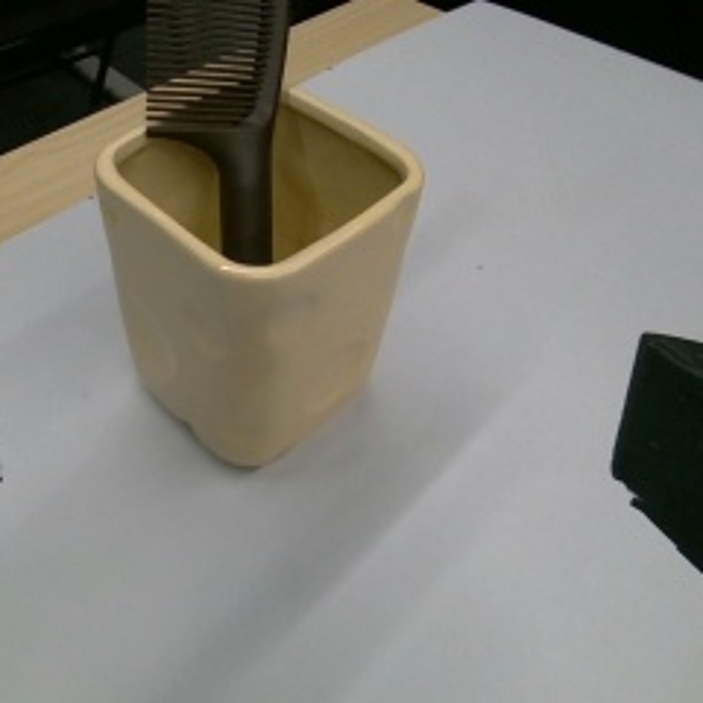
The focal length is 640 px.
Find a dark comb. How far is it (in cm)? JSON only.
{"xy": [218, 89], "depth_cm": 20.7}
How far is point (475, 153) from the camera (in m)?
0.39
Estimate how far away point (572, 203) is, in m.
0.36
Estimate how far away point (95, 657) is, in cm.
20.6
